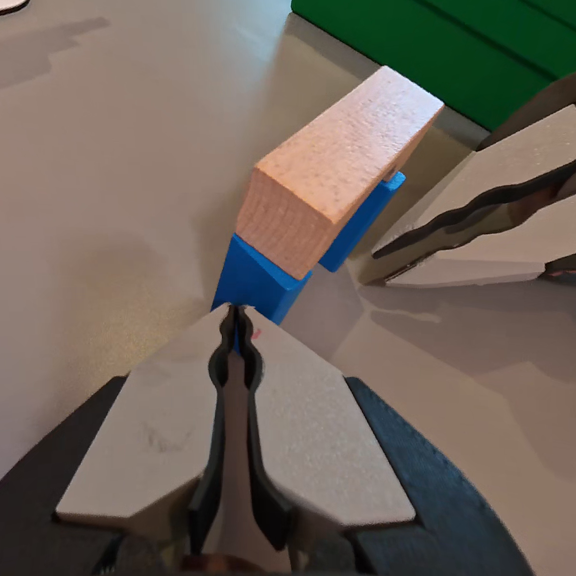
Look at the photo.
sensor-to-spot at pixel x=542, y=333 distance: 25.3 centimeters
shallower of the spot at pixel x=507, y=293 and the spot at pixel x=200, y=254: the spot at pixel x=200, y=254
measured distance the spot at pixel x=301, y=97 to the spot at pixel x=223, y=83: 6.0 centimeters
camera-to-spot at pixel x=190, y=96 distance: 27.3 centimeters
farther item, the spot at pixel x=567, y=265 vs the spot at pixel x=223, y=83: the spot at pixel x=223, y=83
